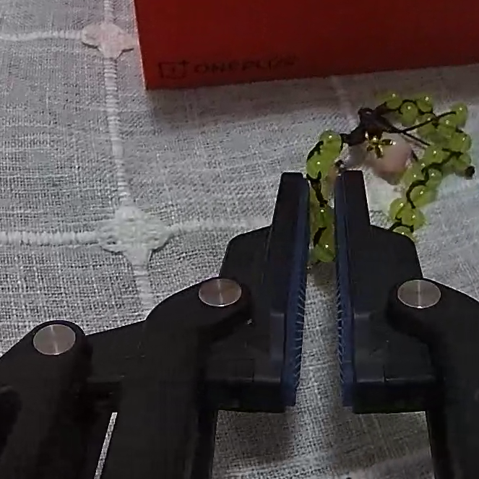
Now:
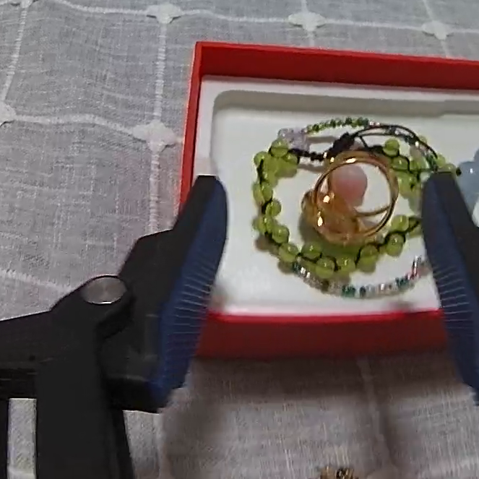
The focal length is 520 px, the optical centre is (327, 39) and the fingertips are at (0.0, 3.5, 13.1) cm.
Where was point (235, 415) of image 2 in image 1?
[203, 137]
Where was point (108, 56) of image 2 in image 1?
out of view
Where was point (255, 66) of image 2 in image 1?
out of view
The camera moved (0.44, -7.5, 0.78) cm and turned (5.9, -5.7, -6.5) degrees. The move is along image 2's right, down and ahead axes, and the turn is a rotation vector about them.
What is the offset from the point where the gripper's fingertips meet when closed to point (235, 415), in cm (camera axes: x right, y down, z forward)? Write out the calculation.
Same point in image 1: (203, 137)
Lens distortion: too large to triangulate
Depth by eye ≈ 12.3 cm
Right of the camera ≈ -2.7 cm
Down from the camera ≈ 11.2 cm
From the fingertips = (right, down, depth) - fingertips = (-2.7, 11.2, 12.3) - (0.0, 3.5, 13.1) = (-2.7, 7.7, -0.8) cm
Between the fingers? no
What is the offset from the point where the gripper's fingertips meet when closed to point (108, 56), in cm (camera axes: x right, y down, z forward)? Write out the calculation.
Same point in image 1: out of view, so can't triangulate
Depth by eye ≈ 20.5 cm
Right of the camera ≈ -9.2 cm
Down from the camera ≈ 0.7 cm
From the fingertips = (right, down, depth) - fingertips = (-9.2, 0.7, 20.5) - (0.0, 3.5, 13.1) = (-9.2, -2.8, 7.4) cm
Between the fingers? no
